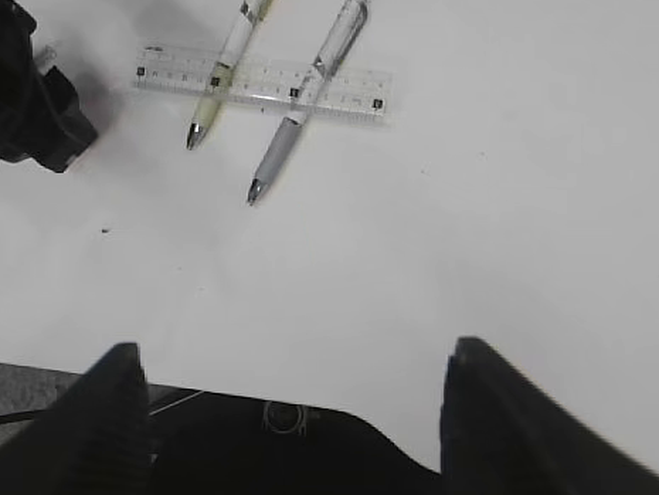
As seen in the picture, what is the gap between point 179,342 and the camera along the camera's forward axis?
1.361ft

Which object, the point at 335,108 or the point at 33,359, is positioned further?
the point at 33,359

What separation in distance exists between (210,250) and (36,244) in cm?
12.0

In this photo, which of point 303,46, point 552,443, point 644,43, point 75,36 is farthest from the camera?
point 75,36

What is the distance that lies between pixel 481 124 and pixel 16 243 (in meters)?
0.300

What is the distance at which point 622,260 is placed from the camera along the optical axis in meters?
0.365

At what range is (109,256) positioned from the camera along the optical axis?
1.408 feet

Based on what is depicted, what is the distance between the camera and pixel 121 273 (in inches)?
16.79

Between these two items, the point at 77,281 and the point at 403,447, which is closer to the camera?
the point at 403,447

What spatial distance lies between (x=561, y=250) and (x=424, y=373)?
9.7 cm

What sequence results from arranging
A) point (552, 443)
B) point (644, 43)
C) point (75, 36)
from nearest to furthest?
point (552, 443) → point (644, 43) → point (75, 36)

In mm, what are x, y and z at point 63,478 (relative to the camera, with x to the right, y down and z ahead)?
(-30, 26, 79)

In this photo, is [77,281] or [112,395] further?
[77,281]

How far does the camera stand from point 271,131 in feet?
1.352

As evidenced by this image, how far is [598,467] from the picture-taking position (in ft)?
0.267

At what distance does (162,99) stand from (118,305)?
0.131 m

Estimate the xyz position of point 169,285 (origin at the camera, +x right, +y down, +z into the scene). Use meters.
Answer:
(-0.097, 0.023, 0.419)

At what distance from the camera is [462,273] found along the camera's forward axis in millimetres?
382

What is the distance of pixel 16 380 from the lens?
1.369m

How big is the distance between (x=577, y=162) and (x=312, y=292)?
15.9 centimetres

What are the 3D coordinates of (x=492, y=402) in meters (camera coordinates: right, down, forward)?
(0.022, 0.021, 0.096)

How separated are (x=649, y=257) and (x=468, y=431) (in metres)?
0.294

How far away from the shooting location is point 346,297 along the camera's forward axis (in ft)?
1.295
